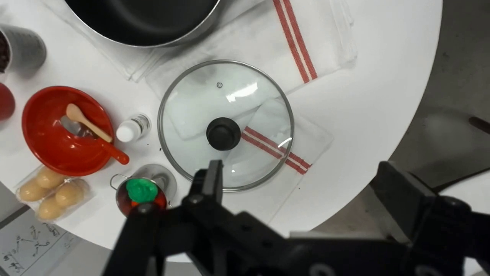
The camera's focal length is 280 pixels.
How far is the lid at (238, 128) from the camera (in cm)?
51.7
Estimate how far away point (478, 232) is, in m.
0.11
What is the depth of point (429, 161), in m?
1.34
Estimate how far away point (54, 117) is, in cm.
51.3
